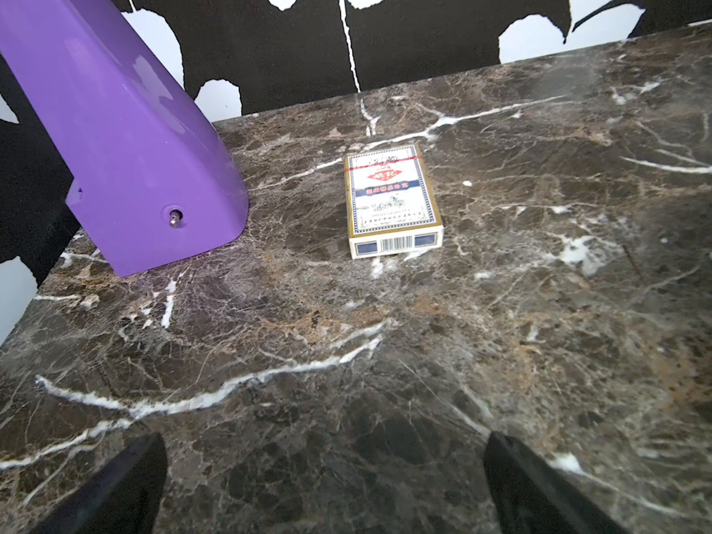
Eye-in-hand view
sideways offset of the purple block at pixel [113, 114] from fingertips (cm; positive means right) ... -11.8
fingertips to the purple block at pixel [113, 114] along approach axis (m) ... 0.132
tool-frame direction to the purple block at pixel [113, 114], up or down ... up
